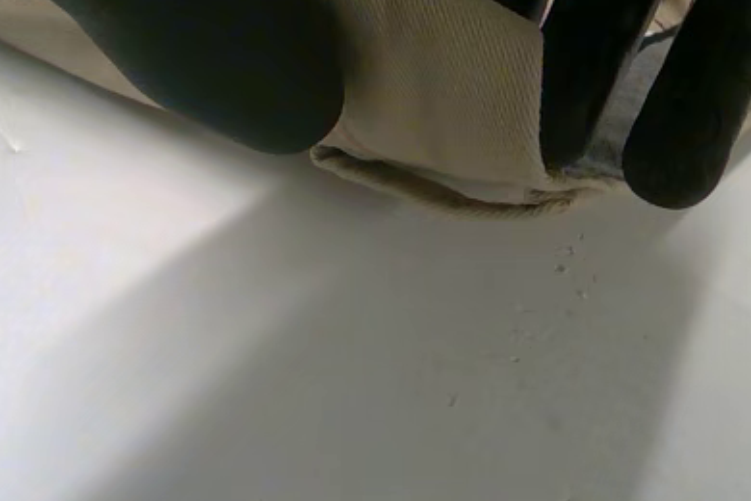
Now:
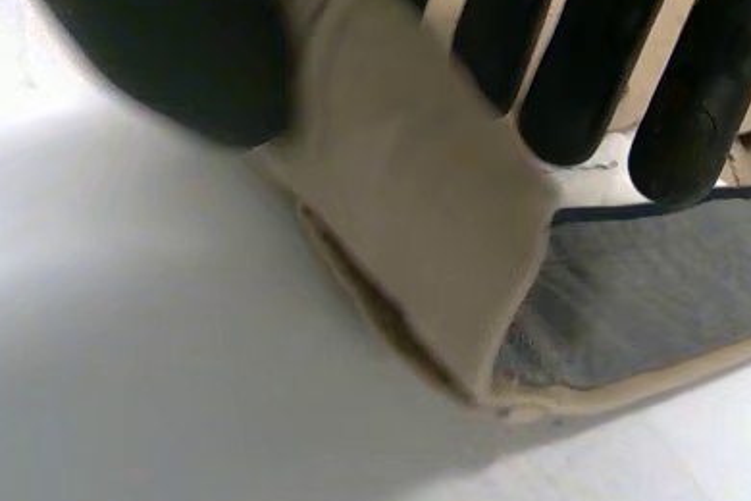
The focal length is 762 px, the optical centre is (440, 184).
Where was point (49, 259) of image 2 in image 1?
[87, 280]
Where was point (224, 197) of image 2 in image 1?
[213, 184]
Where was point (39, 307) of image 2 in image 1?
[96, 318]
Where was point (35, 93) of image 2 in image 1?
[19, 156]
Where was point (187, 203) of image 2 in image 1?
[184, 199]
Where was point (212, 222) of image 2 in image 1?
[211, 207]
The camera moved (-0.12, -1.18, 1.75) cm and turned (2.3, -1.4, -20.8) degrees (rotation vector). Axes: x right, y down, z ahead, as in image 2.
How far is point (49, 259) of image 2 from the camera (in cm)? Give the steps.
Same point in image 1: (87, 280)
Lens distortion: small
With the camera's turn undone = (87, 280) rotated by (-2.3, 1.4, 20.8) degrees = (92, 182)
Shift in y = 182 - 259 = -77 px
Pixels from centre = 182 - 184 = -2 px
Depth = (focal length * move down - pixels from centre * move ahead) / shift = (762 * (-1.18) - (-2) * 1.75) / (-77) = (-899.16 - (-3.5)) / (-77) = -895.66 / (-77) = 11.6 cm
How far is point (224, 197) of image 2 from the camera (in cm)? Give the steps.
Same point in image 1: (213, 184)
Lens distortion: small
With the camera's turn undone = (213, 184) rotated by (-2.3, 1.4, 20.8) degrees = (242, 137)
Shift in y = 137 - 197 = -60 px
Pixels from centre = 137 - 184 = -47 px
Depth = (focal length * move down - pixels from centre * move ahead) / shift = (762 * (-1.18) - (-47) * 1.75) / (-60) = (-899.16 - (-82.25)) / (-60) = -816.91 / (-60) = 13.6 cm
